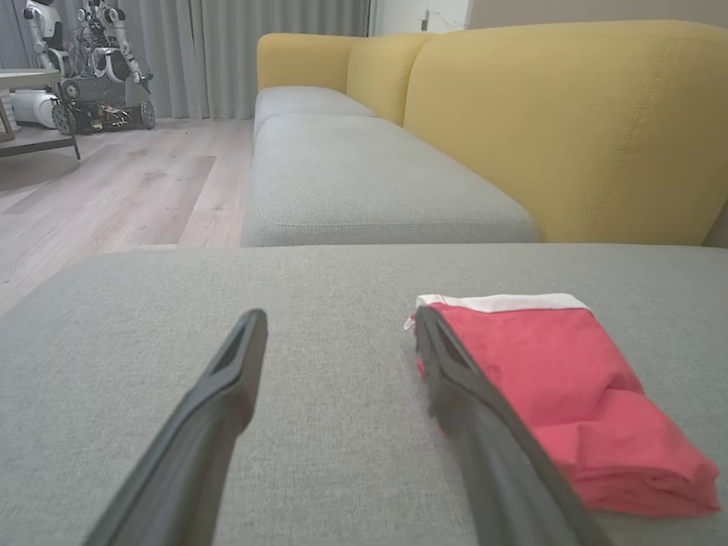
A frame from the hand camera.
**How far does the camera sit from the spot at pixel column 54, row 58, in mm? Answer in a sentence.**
Relative to the camera, the spot at pixel column 54, row 58 sits at a depth of 2645 millimeters.

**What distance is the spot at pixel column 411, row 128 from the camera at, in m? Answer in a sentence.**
The spot at pixel column 411, row 128 appears at a camera distance of 1.530 meters.

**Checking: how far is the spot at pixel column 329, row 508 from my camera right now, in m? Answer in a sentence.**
Relative to the camera, the spot at pixel column 329, row 508 sits at a depth of 0.203 meters.

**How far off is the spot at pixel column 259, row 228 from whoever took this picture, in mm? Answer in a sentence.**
In this image, the depth of the spot at pixel column 259, row 228 is roughly 655 millimeters.

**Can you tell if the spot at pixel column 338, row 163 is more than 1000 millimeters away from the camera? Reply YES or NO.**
NO.

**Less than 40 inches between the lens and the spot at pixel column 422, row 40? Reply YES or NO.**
NO.

